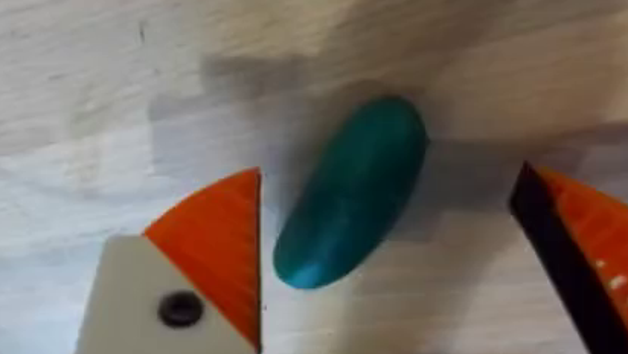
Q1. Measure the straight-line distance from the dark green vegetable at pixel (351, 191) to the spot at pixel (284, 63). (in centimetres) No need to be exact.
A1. 5

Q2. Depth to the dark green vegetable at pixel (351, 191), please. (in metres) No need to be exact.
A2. 0.18

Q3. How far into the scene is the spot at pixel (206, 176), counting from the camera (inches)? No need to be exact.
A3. 8

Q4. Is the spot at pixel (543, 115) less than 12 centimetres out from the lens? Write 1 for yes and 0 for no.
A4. 0

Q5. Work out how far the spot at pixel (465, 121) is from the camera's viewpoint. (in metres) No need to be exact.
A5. 0.19

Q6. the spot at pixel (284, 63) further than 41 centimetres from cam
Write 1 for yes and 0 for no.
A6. 0

